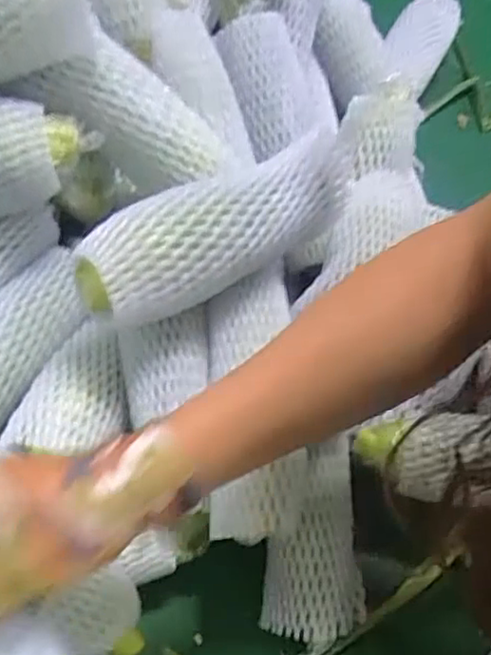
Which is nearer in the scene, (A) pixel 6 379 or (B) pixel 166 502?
(B) pixel 166 502

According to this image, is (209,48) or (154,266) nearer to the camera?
(154,266)

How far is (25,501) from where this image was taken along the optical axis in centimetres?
26.7

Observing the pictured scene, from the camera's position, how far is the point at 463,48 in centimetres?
90.4

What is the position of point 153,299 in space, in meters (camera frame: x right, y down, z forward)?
(-0.057, -0.014, 0.414)

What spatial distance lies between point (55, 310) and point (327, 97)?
14.94 inches

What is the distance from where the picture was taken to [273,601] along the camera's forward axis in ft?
1.506

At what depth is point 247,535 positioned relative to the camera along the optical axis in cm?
40.5

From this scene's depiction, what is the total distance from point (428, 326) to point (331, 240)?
8.46 inches

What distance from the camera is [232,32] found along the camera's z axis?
59.0 centimetres

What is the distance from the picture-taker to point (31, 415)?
0.415 meters

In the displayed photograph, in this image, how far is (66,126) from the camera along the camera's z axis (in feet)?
1.530

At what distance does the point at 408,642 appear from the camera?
508 mm

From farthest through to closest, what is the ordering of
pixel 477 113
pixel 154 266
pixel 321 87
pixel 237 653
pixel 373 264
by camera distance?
pixel 477 113 → pixel 321 87 → pixel 237 653 → pixel 154 266 → pixel 373 264

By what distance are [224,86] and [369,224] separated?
167 mm

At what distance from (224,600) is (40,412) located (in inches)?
8.12

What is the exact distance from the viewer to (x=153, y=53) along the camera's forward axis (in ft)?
1.745

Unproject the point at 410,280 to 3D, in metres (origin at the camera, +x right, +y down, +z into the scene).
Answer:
(0.084, -0.020, 0.340)

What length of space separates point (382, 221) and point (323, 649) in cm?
33.3

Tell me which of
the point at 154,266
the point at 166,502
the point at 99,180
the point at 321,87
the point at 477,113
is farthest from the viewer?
the point at 477,113

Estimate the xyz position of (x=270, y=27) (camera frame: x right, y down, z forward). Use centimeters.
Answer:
(2.1, -24.7, 61.2)

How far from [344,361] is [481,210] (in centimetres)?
10.5

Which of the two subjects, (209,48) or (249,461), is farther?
(209,48)
